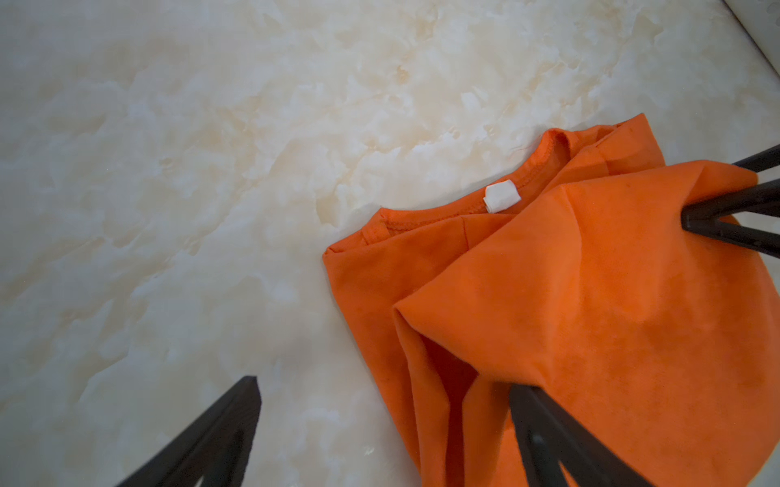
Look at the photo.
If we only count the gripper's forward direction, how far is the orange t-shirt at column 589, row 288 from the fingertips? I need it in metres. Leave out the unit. 0.070
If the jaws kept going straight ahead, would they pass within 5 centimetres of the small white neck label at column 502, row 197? nope
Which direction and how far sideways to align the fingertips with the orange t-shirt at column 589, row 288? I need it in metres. 0.120 to the right
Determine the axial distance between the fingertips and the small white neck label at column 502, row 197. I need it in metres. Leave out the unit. 0.111
